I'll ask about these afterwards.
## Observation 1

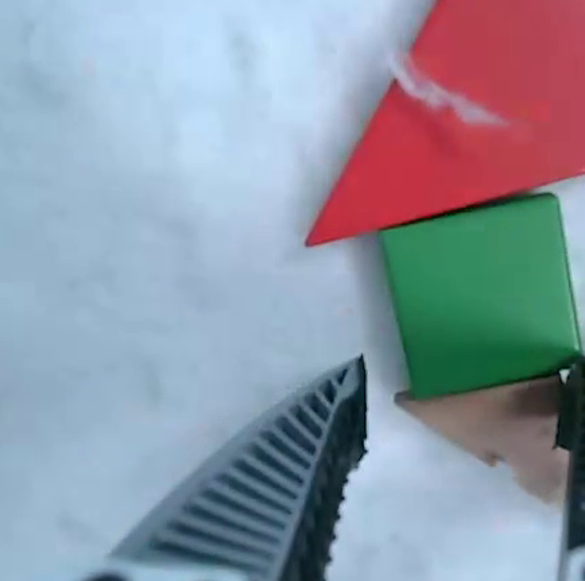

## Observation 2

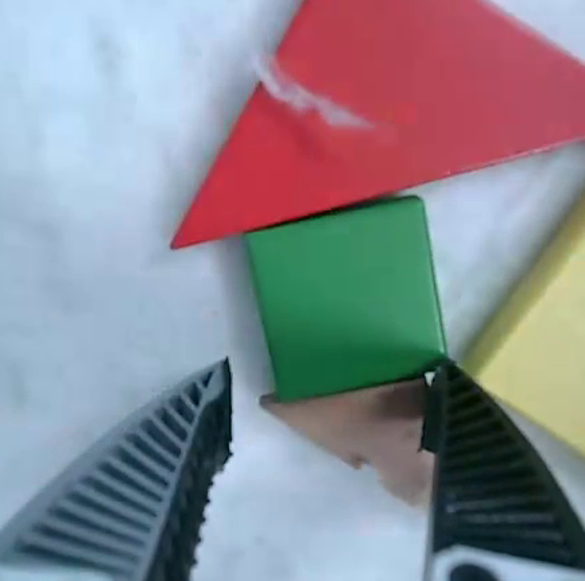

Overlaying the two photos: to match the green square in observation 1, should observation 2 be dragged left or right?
right
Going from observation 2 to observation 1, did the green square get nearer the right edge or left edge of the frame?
right edge
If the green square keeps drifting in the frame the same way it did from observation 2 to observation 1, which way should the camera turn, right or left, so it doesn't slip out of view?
right
